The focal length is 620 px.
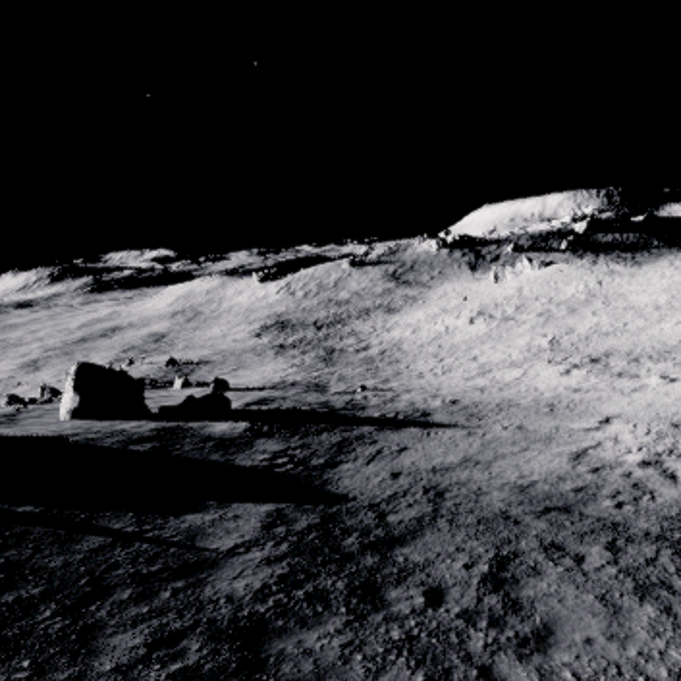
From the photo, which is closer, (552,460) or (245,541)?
(245,541)

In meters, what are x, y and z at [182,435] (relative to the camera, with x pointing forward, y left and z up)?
(21.90, 5.62, -3.51)

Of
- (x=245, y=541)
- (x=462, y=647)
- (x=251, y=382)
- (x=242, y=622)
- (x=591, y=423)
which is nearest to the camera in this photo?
(x=462, y=647)

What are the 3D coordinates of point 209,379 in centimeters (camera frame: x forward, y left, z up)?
(5729, 1207, -397)

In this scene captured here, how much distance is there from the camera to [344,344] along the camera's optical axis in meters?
70.5

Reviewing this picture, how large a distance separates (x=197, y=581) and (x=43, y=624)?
2385mm

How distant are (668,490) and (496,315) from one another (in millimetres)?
55461

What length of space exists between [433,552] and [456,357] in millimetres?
42356

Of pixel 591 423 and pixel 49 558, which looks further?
pixel 591 423

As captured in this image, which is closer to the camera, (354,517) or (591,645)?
(591,645)

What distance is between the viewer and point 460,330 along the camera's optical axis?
65976 mm

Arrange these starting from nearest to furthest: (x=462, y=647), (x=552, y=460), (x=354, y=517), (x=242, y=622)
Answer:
(x=462, y=647) → (x=242, y=622) → (x=354, y=517) → (x=552, y=460)

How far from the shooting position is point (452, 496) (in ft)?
48.3

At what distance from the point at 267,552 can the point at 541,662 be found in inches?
210

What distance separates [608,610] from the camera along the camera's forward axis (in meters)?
8.89

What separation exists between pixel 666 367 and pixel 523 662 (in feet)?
91.7

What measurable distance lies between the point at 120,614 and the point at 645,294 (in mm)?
57944

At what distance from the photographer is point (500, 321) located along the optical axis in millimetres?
65167

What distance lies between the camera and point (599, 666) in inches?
293

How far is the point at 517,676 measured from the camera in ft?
23.6

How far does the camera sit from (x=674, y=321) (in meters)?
45.3

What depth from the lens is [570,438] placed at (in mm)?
20604

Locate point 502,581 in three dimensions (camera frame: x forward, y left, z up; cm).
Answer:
(996, -274, -413)
